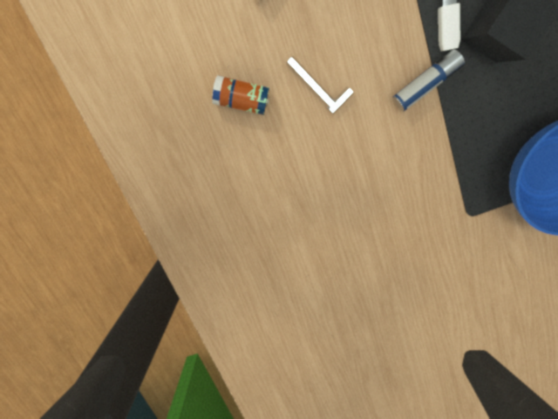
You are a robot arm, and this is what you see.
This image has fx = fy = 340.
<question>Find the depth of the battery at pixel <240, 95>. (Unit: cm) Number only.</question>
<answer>31.2</answer>
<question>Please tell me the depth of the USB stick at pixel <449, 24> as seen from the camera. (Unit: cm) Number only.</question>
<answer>30.6</answer>
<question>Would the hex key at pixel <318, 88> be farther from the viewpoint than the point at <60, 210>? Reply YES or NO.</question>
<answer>NO</answer>
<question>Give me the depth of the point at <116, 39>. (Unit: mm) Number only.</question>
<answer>319</answer>
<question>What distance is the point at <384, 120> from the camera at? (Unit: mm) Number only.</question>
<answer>347</answer>
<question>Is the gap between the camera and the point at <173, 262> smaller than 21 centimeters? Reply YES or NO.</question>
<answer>NO</answer>
